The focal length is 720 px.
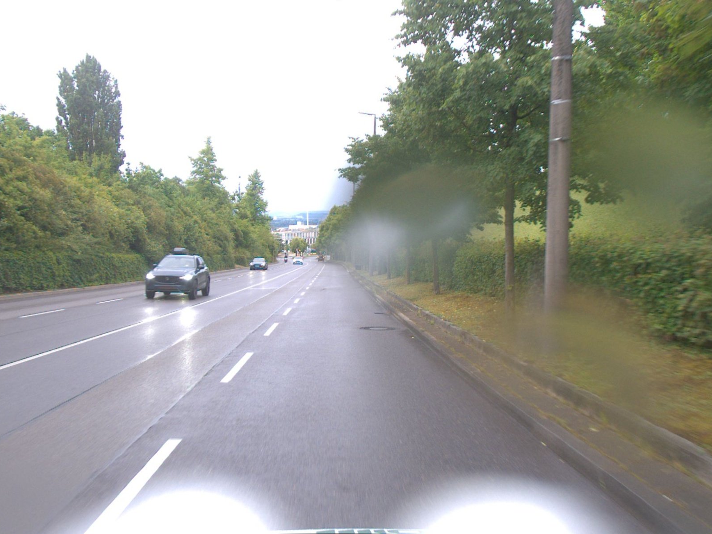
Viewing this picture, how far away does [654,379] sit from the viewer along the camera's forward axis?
7.12m

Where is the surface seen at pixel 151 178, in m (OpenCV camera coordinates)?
(-17.47, -7.23, 61.07)

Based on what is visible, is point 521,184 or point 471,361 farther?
point 521,184

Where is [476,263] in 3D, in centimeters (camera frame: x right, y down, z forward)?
(334, -9, 2001)

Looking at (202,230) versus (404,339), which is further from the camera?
(202,230)

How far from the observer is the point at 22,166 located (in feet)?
98.1

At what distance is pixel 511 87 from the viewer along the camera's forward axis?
1224cm

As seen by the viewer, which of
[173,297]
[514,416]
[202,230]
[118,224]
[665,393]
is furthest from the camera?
[202,230]

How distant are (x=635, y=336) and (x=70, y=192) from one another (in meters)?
32.2

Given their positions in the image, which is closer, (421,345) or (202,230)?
(421,345)

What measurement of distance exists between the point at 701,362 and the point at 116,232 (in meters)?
37.3

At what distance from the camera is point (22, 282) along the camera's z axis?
26611 millimetres

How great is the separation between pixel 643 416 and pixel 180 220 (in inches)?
2320

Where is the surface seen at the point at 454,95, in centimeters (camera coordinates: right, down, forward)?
(174, -290, 1278)

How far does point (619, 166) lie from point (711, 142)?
1386mm

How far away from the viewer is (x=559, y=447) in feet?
20.0

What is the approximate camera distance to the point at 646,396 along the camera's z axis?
6.57 meters

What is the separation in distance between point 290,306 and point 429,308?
7355 mm

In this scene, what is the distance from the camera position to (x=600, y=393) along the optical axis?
22.3ft

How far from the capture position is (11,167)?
29156mm

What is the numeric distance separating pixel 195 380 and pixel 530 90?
6.72 m

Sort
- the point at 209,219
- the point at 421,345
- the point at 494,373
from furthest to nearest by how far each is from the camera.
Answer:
the point at 209,219 > the point at 421,345 > the point at 494,373

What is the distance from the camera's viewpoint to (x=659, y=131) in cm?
1486
